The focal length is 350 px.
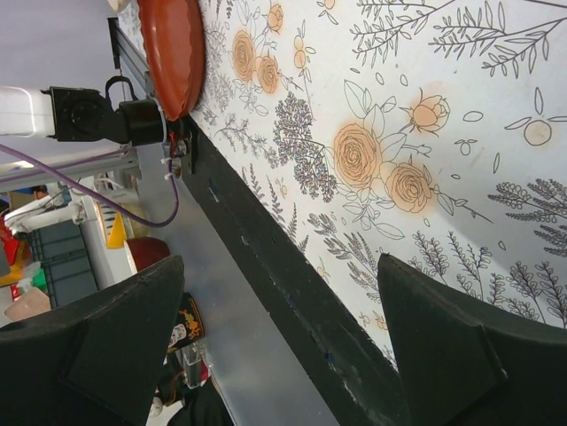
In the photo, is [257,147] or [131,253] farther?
[131,253]

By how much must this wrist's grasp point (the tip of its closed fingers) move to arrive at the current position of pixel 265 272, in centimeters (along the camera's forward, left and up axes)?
(21.4, 1.8, -3.9)

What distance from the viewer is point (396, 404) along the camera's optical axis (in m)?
0.239

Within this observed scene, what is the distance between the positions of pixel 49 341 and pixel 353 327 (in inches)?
8.89

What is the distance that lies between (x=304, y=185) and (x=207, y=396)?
0.851m

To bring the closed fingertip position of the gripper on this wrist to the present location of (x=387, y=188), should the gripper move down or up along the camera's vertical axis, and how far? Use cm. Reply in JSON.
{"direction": "up", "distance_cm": 3.5}

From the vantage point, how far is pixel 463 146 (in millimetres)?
153

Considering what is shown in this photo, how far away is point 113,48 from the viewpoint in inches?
27.06

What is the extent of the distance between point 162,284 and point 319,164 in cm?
15.1

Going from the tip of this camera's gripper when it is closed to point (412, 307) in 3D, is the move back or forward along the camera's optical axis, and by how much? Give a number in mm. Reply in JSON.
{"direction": "back", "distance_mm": 42}

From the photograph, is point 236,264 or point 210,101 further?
point 236,264

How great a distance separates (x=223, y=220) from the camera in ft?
1.410

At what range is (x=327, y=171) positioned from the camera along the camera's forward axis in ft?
0.779

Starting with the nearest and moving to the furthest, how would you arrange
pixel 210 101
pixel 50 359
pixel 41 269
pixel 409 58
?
pixel 50 359 → pixel 409 58 → pixel 210 101 → pixel 41 269

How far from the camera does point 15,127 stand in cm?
39.1

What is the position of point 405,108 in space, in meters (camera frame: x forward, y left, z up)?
(0.173, -0.061, 0.054)

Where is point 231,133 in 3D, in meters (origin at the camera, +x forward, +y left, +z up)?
(0.346, 0.052, 0.083)

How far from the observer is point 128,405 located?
0.096 metres

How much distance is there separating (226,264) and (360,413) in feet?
0.824

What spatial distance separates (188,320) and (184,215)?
0.226 m

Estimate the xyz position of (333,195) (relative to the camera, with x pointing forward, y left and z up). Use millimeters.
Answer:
(238, -34, 15)

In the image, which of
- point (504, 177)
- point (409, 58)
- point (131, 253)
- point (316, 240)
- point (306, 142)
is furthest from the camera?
point (131, 253)

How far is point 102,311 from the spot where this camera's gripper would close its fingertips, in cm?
7.7

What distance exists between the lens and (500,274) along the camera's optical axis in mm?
154

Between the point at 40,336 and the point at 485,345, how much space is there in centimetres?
8.5

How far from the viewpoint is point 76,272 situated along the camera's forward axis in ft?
8.109

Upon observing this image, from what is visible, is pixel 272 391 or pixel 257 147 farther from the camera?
pixel 272 391
